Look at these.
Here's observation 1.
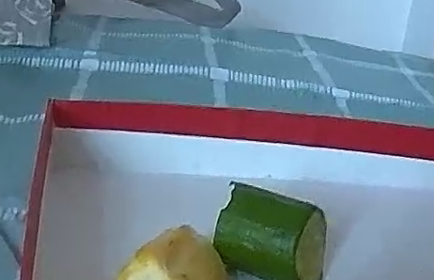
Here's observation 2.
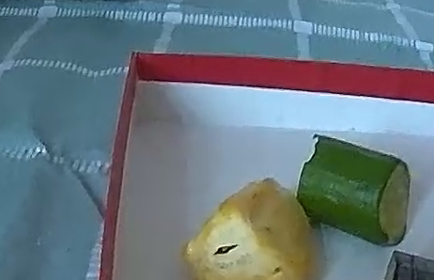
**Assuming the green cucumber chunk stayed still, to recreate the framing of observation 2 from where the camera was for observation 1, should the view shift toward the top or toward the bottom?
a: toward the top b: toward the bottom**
b: toward the bottom

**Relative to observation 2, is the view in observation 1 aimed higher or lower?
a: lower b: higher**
b: higher

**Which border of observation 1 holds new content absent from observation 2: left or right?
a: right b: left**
a: right

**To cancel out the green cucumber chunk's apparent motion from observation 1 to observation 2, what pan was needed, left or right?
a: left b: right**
b: right

